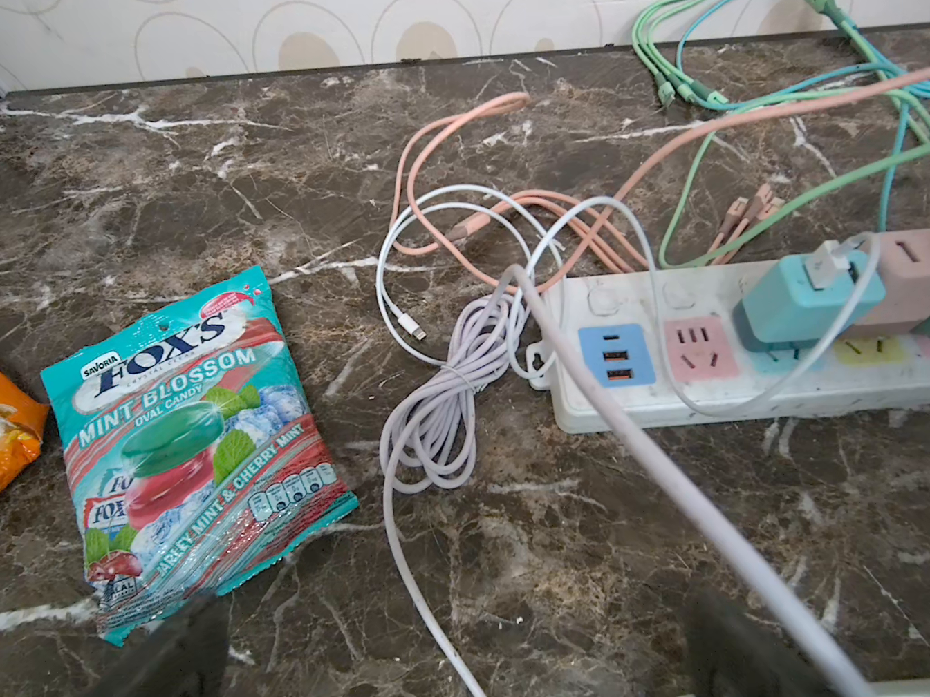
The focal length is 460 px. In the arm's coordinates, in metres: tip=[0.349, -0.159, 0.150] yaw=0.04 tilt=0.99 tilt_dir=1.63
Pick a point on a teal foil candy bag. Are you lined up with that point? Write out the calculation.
Teal foil candy bag: pixel (203, 479)
Where the gripper would land if lowered vertically: (458, 635)
Gap right in the image: about -0.121 m
Gap up in the image: about 0.062 m
Image right, in the arm's axes = (cos(yaw), sin(yaw)) = (cos(0.04), sin(0.04)) = (0.999, 0.040)
Image up, in the arm's axes = (-sin(yaw), cos(yaw)) = (-0.040, 0.999)
Move = gap right * image right + gap up * image up = -0.121 * (0.999, 0.040) + 0.062 * (-0.040, 0.999) = (-0.123, 0.057) m
Goal = tip + move = (0.349, -0.159) + (-0.123, 0.057) = (0.226, -0.102) m
Length of the move = sqrt((-0.123)^2 + 0.057^2) = 0.136 m
Lined up (within 0.02 m)? 0.136 >= 0.02, so no
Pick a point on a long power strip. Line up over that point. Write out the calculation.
Long power strip: pixel (890, 372)
Where the gripper would land if lowered vertically: (458, 635)
Gap right in the image: about 0.215 m
Gap up in the image: about 0.102 m
Image right, in the arm's axes = (cos(yaw), sin(yaw)) = (cos(0.04), sin(0.04)) = (0.999, 0.040)
Image up, in the arm's axes = (-sin(yaw), cos(yaw)) = (-0.040, 0.999)
Move = gap right * image right + gap up * image up = 0.215 * (0.999, 0.040) + 0.102 * (-0.040, 0.999) = (0.211, 0.110) m
Goal = tip + move = (0.349, -0.159) + (0.211, 0.110) = (0.560, -0.049) m
Length of the move = sqrt(0.211^2 + 0.110^2) = 0.238 m
Lined up already (within 0.02 m)? 0.238 >= 0.02, so no
